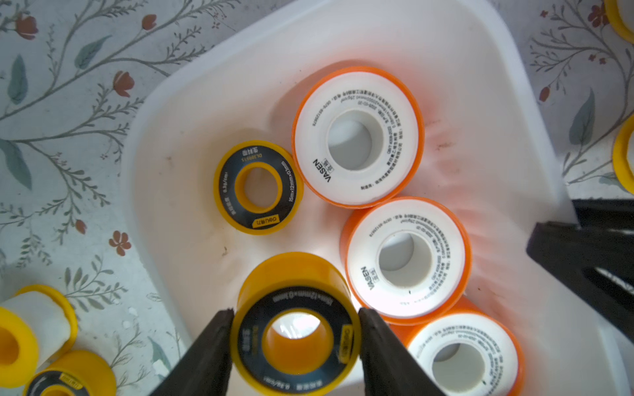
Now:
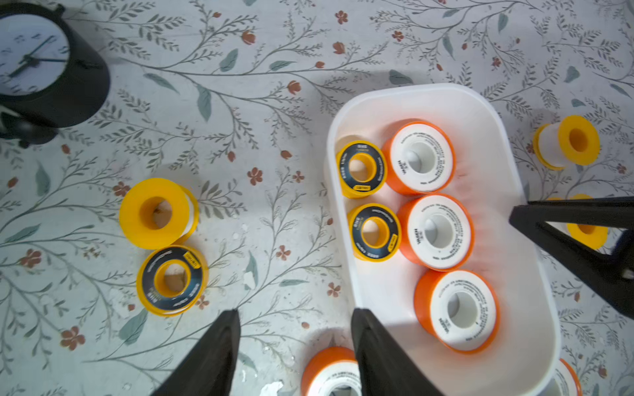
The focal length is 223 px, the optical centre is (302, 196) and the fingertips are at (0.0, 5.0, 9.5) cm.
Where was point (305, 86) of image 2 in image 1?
[140, 73]
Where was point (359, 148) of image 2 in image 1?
[245, 157]
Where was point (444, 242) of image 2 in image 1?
[420, 272]
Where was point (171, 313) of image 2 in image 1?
out of view
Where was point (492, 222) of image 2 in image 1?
[502, 231]
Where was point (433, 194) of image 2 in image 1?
[387, 201]
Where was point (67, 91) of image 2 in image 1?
out of view
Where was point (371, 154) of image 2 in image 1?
[268, 161]
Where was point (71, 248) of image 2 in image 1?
out of view
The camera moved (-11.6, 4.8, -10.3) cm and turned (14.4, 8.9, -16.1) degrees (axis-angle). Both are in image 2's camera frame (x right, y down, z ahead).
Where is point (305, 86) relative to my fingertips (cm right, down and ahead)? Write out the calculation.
Match in image 1: (140, 73)
Lens distortion: small
With the camera's turn undone = (140, 73) rotated by (-14.4, -8.9, 16.1) degrees = (141, 86)
Disparity in x = 141 - 305 = -164 px
Pixels from centre = 141 - 302 = -161 px
Depth = (focal length · move right - pixels from centre · move ahead) / disparity = (223 · (-11.6) - (-161) · (-10.3)) / (-164) = (-2586.8 - 1658.3) / (-164) = -4245.1 / (-164) = 25.9 cm
Right of the camera ≈ 0.5 cm
Down from the camera ≈ -12.0 cm
From the fingertips = (right, down, depth) - fingertips = (0.5, -12.0, 25.9) - (0.0, 5.0, 9.5) = (0.5, -17.0, 16.4) cm
Between the fingers? no
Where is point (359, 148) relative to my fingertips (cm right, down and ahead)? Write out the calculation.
Match in image 1: (245, 157)
Lens distortion: small
With the camera's turn undone = (245, 157) rotated by (-14.4, -8.9, 16.1) degrees = (214, 193)
Disparity in x = 214 - 359 = -145 px
Pixels from centre = 214 - 302 = -88 px
Depth = (focal length · move right - pixels from centre · move ahead) / disparity = (223 · (-11.6) - (-88) · (-10.3)) / (-145) = (-2586.8 - 906.4) / (-145) = -3493.2 / (-145) = 24.1 cm
Right of the camera ≈ 6.2 cm
Down from the camera ≈ -4.9 cm
From the fingertips = (right, down, depth) - fingertips = (6.2, -4.9, 24.1) - (0.0, 5.0, 9.5) = (6.2, -9.9, 14.6) cm
Between the fingers? no
